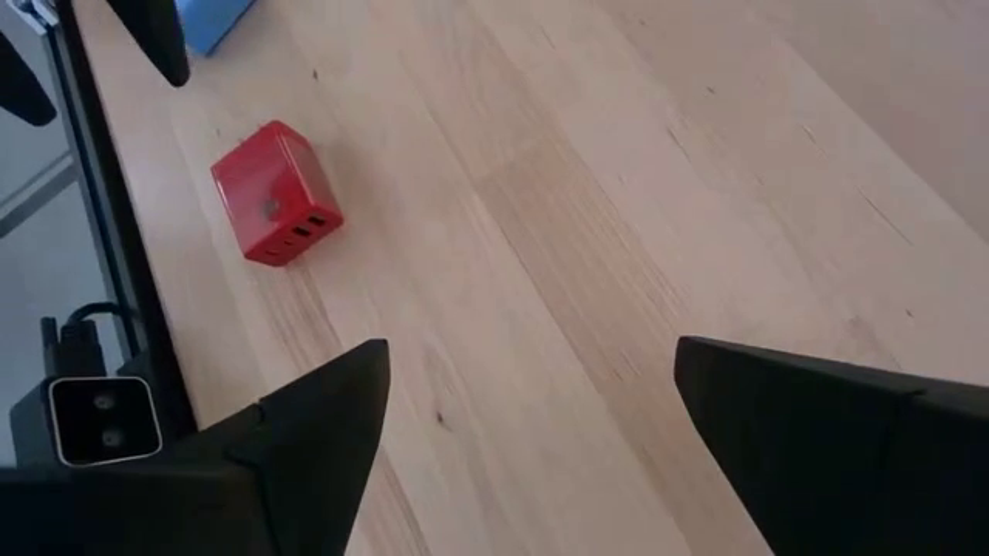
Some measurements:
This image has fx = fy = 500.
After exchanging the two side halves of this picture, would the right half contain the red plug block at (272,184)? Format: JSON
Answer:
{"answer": "yes"}
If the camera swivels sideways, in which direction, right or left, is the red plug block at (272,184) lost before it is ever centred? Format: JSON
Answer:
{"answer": "right"}
